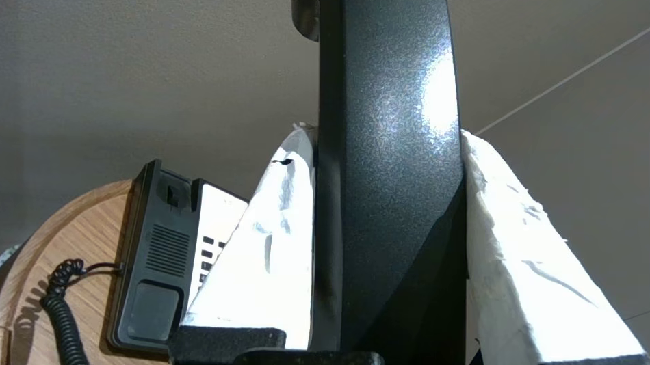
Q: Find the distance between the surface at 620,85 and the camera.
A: 91.2cm
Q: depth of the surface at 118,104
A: 54.7cm
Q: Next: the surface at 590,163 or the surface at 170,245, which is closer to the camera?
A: the surface at 170,245
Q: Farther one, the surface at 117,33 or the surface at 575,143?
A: the surface at 575,143
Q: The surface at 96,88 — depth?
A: 50.8cm
